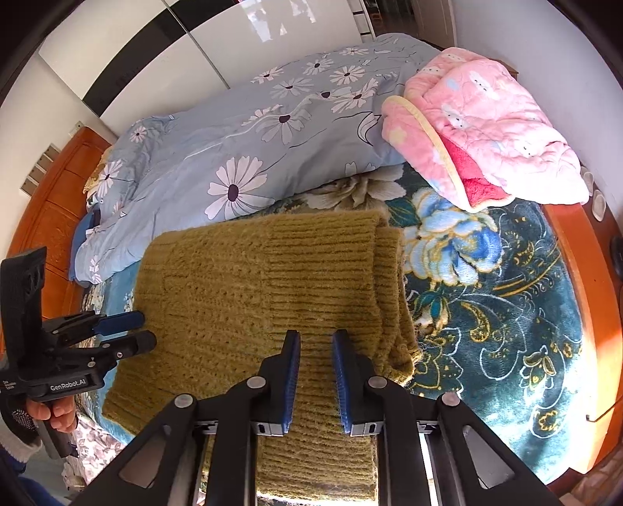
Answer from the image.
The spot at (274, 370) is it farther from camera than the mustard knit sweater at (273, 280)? no
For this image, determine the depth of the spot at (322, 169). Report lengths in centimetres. 43.8 centimetres
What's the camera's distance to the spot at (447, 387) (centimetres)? 26.6 centimetres
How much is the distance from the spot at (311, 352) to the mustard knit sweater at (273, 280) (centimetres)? 4.6 centimetres
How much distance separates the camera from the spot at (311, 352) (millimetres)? 122 millimetres
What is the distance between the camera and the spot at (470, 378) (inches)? 10.1 inches
